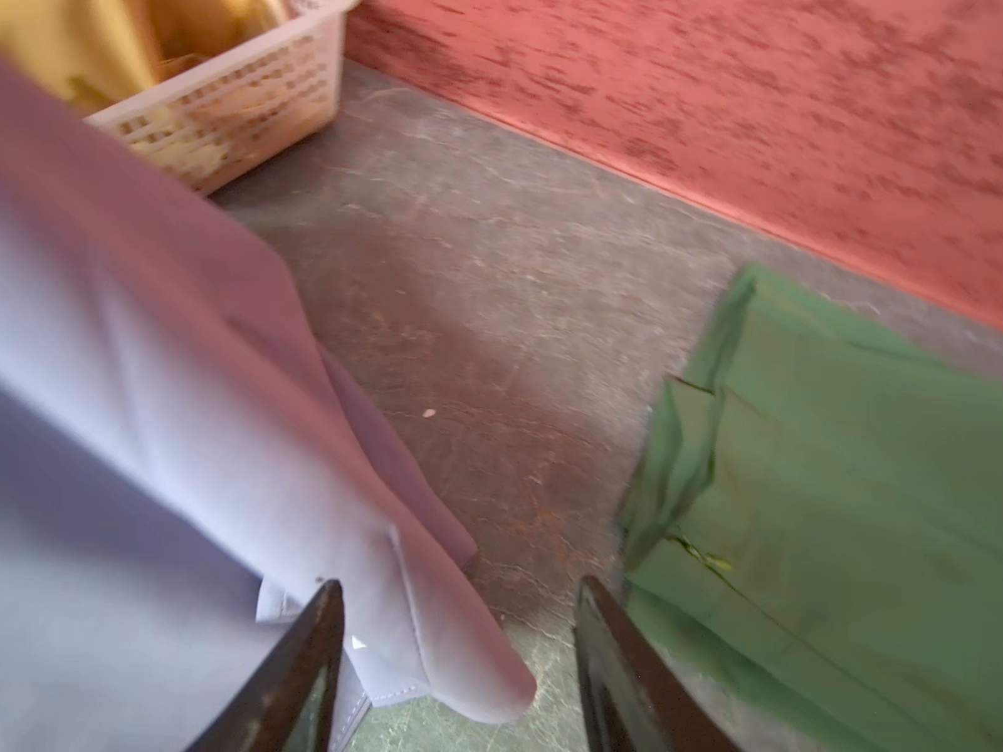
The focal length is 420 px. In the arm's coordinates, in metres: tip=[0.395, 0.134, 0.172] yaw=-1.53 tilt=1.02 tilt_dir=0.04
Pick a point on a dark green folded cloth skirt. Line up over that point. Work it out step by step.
Dark green folded cloth skirt: at (869, 487)
Spot straight below the gripper: (451, 632)
Offset right in the picture ≈ 0.234 m
Offset up in the picture ≈ 0.068 m
Picture right, in the arm's axes = (cos(yaw), sin(yaw)) = (cos(-1.53), sin(-1.53)) = (0.041, -0.999)
Picture up, in the arm's axes = (-sin(yaw), cos(yaw)) = (0.999, 0.041)
Move = offset right · picture right + offset up · picture up = 0.234 · (0.041, -0.999) + 0.068 · (0.999, 0.041) = (0.078, -0.231) m
Target = tip + move = (0.395, 0.134) + (0.078, -0.231) = (0.473, -0.097) m
Distance to move = √(0.078² + (-0.231)²) = 0.244 m
Lined up before the move (within 0.02 m)? 0.244 ≥ 0.02, so no
